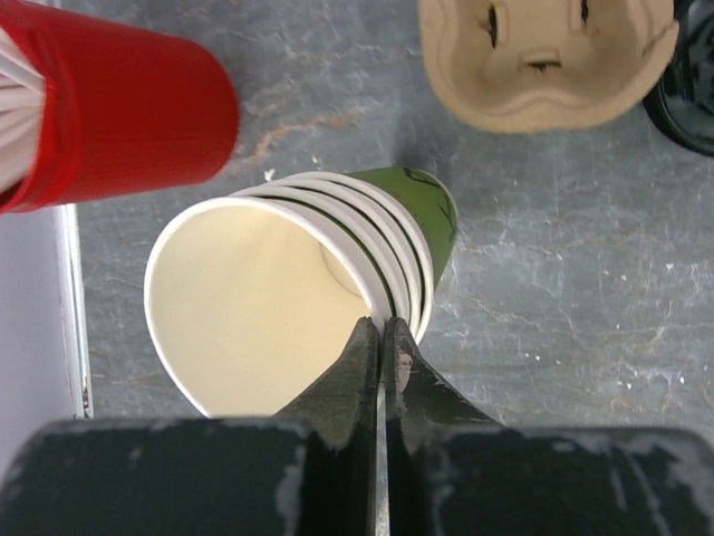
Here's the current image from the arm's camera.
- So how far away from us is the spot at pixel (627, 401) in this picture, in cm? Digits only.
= 31.0
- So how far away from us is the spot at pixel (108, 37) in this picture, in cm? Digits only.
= 26.4
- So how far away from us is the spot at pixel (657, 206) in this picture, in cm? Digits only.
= 27.3
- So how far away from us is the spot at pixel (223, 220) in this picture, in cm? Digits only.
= 16.9
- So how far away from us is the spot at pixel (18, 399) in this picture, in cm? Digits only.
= 51.5
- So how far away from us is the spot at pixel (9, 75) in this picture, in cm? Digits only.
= 22.7
